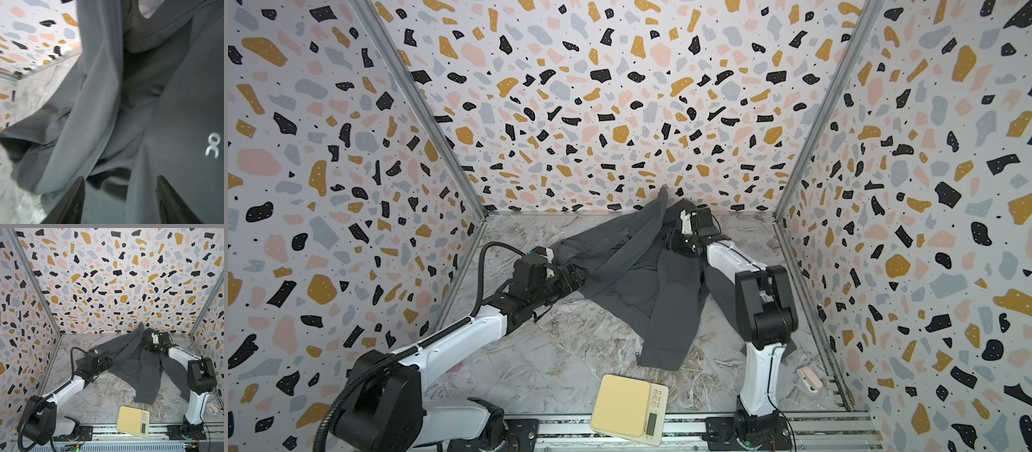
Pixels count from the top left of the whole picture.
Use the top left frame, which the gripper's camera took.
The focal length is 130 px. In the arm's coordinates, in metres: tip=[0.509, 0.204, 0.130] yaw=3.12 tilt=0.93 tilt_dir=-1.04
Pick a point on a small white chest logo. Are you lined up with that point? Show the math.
Small white chest logo: pixel (212, 145)
Going straight down, the gripper lands at: (154, 170)
Error right in the picture ≈ 0.062 m
Error up in the picture ≈ 0.026 m
Picture right, in the arm's axes = (cos(yaw), sin(yaw)) = (cos(3.12), sin(3.12)) = (-1.000, 0.022)
Picture up, in the arm's axes = (-sin(yaw), cos(yaw)) = (-0.022, -1.000)
Move = error right × picture right + error up × picture up = 0.062 × (-1.000, 0.022) + 0.026 × (-0.022, -1.000) = (-0.063, -0.025) m
New position = tip + move = (0.509, 0.204) + (-0.063, -0.025) = (0.446, 0.179) m
Distance to move = √((-0.063)² + (-0.025)²) = 0.068 m
Lined up (within 0.02 m)? 0.068 ≥ 0.02, so no
